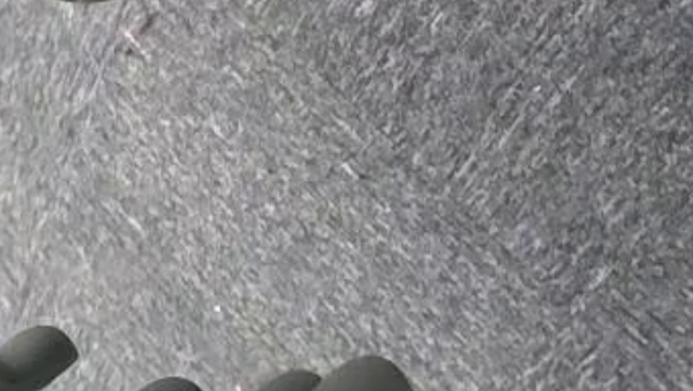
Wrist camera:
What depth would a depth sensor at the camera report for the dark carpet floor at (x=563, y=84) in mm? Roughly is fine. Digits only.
618

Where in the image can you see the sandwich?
no sandwich in this image

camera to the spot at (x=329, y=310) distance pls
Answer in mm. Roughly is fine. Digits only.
781

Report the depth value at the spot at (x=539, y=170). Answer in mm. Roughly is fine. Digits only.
642

